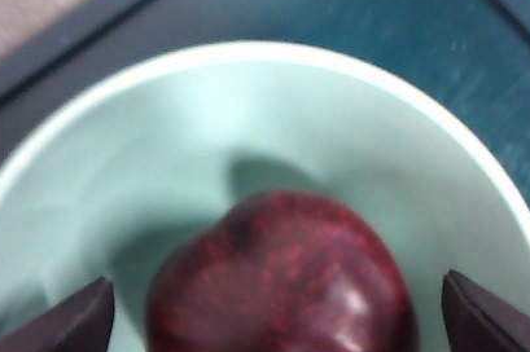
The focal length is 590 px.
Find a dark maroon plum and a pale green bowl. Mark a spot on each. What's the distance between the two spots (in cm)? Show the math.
Dark maroon plum: pixel (281, 325), depth ~ 11.2 cm
Pale green bowl: pixel (464, 189), depth ~ 13.1 cm
Offset across the image ~ 4.7 cm
Depth offset = 13.1 - 11.2 = 1.9 cm
Distance = sqrt(offset across the image**2 + depth offset**2) = sqrt(4.7**2 + 1.9**2) = 5.1 cm
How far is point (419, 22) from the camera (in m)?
0.198
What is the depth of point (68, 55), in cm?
17.8
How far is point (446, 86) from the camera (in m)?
0.194
